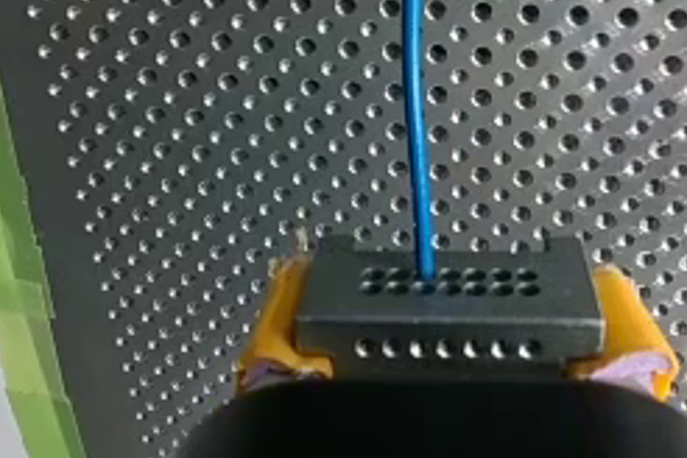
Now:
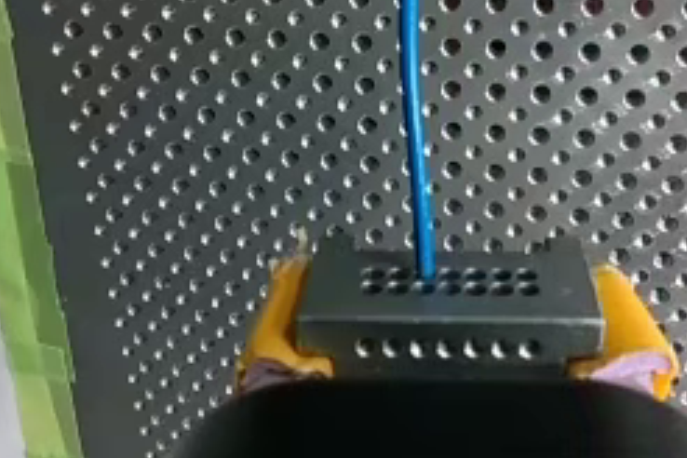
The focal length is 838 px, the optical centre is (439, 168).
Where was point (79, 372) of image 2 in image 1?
[58, 309]
